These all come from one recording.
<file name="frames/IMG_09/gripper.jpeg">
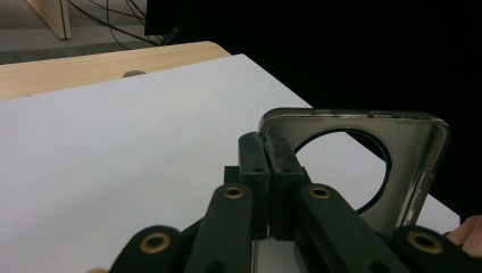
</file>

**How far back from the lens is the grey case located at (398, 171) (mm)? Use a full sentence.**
The grey case located at (398, 171) appears at a camera distance of 140mm.

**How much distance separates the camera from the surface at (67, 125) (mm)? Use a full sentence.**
In this image, the depth of the surface at (67, 125) is roughly 277mm.

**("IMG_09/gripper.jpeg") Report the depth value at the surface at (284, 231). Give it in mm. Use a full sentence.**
The surface at (284, 231) is at a depth of 84mm.

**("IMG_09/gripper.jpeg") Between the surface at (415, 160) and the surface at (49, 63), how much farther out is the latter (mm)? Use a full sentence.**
Relative to the camera, the surface at (49, 63) is deeper than the surface at (415, 160) by 230mm.

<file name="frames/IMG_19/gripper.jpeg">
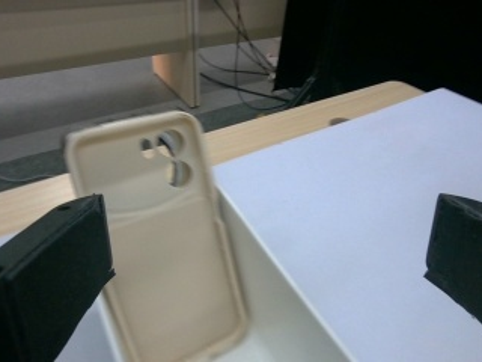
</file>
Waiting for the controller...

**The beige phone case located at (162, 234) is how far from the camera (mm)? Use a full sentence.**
Looking through the camera, the beige phone case located at (162, 234) is about 220mm away.

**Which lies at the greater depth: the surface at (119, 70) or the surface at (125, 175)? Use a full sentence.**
For the surface at (119, 70) versus the surface at (125, 175), the deeper object is the surface at (119, 70).

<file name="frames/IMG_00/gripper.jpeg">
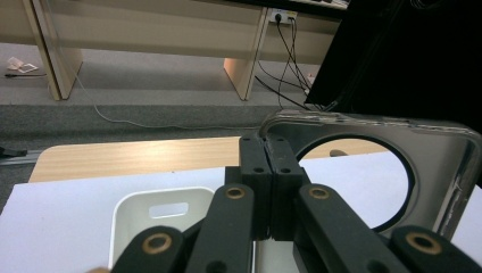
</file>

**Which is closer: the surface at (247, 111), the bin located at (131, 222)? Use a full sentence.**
Of the surface at (247, 111) and the bin located at (131, 222), the camera is closer to the bin located at (131, 222).

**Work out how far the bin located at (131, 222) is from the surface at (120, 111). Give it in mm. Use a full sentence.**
The segment joining the bin located at (131, 222) and the surface at (120, 111) has a length of 1439mm.

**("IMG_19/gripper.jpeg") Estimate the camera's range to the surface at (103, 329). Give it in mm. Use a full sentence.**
Seen from the camera, the surface at (103, 329) lies at a depth of 247mm.

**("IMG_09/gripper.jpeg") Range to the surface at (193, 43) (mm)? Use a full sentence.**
As far as I can tell, the surface at (193, 43) is 552mm from the camera.

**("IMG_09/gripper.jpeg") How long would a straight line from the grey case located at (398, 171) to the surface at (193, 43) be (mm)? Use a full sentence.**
From the grey case located at (398, 171) to the surface at (193, 43) it is 510mm.

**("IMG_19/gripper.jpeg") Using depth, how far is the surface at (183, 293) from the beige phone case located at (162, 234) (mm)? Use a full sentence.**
The surface at (183, 293) and the beige phone case located at (162, 234) are 46mm apart.

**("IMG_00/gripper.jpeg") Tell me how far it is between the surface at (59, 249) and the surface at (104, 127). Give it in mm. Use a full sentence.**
The distance from the surface at (59, 249) to the surface at (104, 127) is 1268mm.

